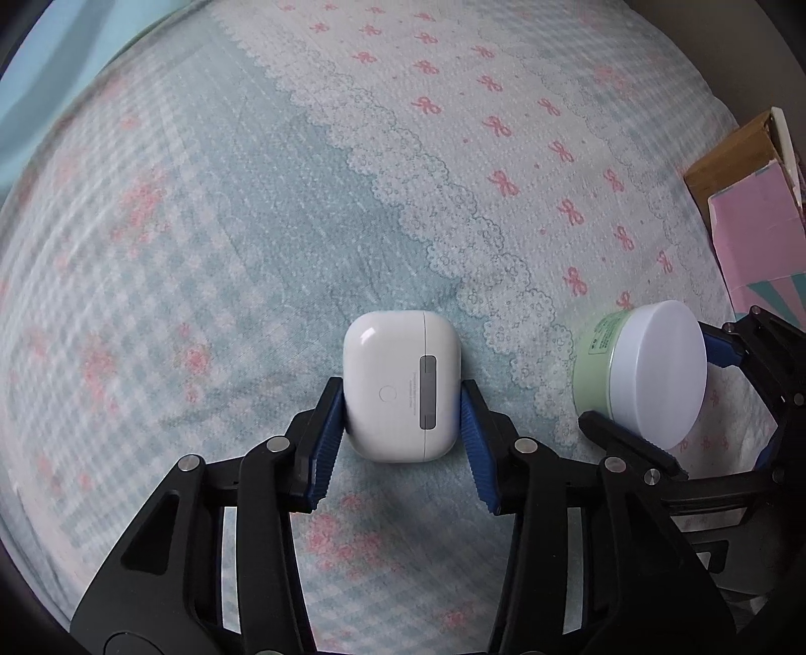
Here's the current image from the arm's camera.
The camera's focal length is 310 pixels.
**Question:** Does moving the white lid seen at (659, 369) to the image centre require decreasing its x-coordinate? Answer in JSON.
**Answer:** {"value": "yes"}

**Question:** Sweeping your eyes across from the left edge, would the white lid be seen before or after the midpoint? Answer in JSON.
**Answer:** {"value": "after"}

